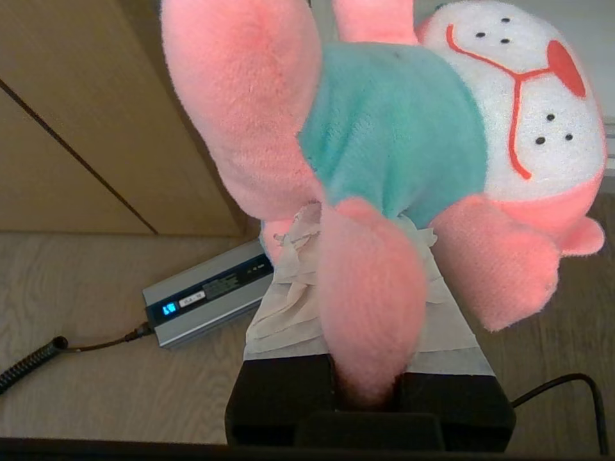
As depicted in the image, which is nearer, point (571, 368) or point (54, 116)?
point (54, 116)

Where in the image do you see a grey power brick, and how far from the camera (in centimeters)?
[207,291], 68.9 centimeters

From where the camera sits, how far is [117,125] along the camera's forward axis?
464 millimetres

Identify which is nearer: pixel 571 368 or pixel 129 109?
pixel 129 109

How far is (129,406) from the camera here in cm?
67.8

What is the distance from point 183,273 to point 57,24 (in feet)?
1.428

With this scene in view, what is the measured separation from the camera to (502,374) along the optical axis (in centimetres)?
66.0

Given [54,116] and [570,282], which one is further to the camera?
[570,282]

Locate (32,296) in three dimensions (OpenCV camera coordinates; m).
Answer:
(-0.505, 0.121, 0.759)

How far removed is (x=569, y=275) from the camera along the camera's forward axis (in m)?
0.722

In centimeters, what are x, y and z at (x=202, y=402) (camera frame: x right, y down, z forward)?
(-17.2, 28.1, 67.4)

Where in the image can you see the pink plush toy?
(393,128)

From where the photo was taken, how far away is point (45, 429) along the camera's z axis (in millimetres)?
670

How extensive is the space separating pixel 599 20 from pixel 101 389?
1.168 metres

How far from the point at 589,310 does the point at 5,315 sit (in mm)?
1030

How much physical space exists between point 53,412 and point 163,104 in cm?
57.1

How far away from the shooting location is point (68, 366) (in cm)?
70.8

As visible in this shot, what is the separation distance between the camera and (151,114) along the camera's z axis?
44.2cm

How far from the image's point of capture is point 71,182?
0.589 meters
